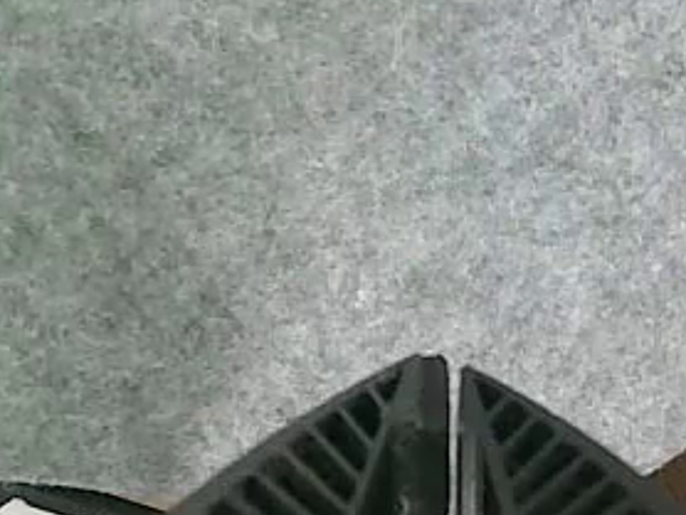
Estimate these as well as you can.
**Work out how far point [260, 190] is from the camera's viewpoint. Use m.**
0.244 m

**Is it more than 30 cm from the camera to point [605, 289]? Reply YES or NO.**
NO

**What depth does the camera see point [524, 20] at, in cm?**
23.0 cm

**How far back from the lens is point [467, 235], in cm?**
24.6 cm

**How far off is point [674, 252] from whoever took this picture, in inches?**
9.7 in

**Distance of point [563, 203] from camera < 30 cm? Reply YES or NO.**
YES

